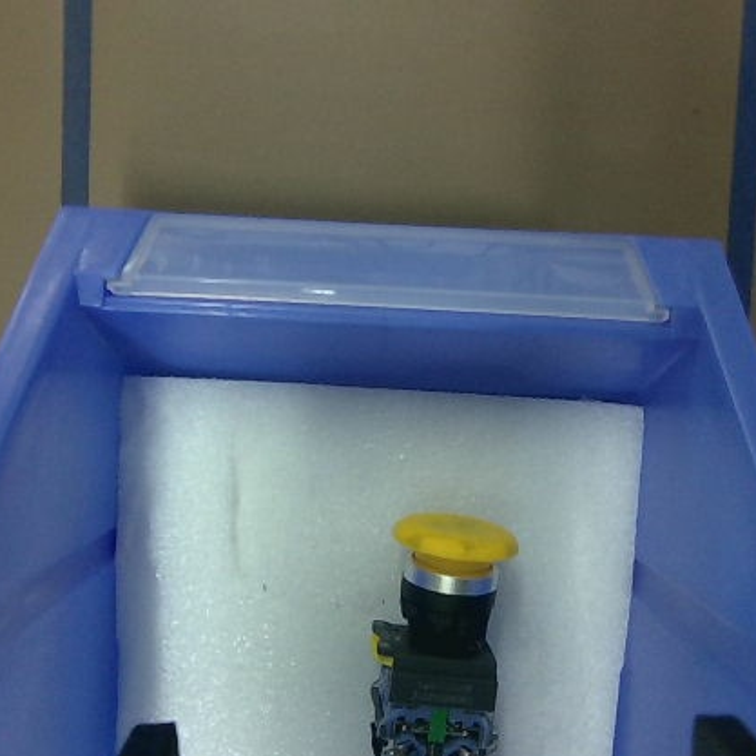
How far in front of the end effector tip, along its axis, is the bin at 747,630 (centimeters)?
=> 4.0
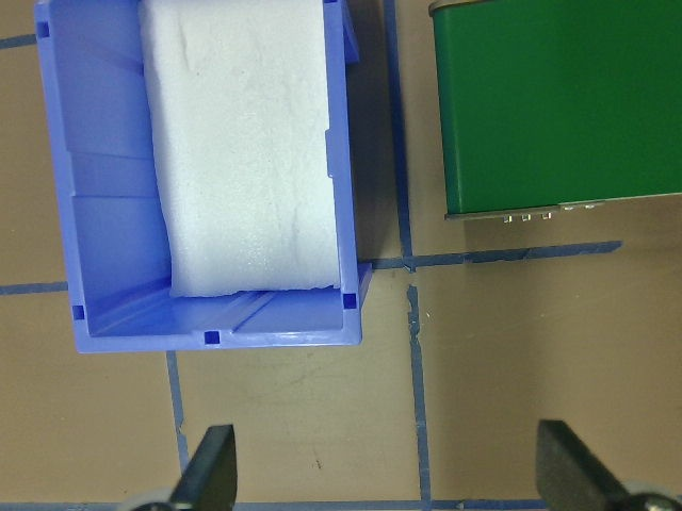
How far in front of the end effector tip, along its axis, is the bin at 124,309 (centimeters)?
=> 22.3
